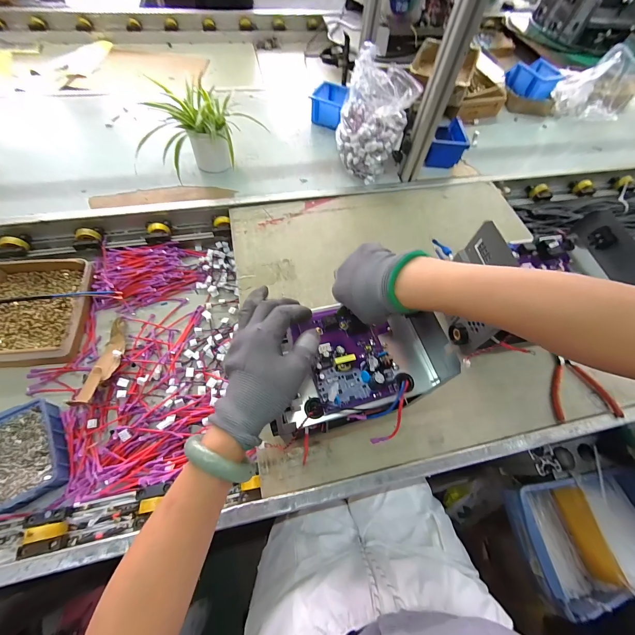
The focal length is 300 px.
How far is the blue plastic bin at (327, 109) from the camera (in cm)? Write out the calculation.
Edges: (333, 82), (319, 126)
Real span: about 13.5 cm
Apparent span = sqrt((333 - 319)^2 + (126 - 82)^2) = 46 px
Distance from the camera = focal length * real span / apparent span = 300 * 13.5 / 46 = 88.0 cm
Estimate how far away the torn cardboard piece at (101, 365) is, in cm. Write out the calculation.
Edges: (125, 320), (77, 404)
Real span: about 18.7 cm
Apparent span = sqrt((125 - 77)^2 + (404 - 320)^2) = 97 px
Distance from the camera = focal length * real span / apparent span = 300 * 18.7 / 97 = 57.8 cm
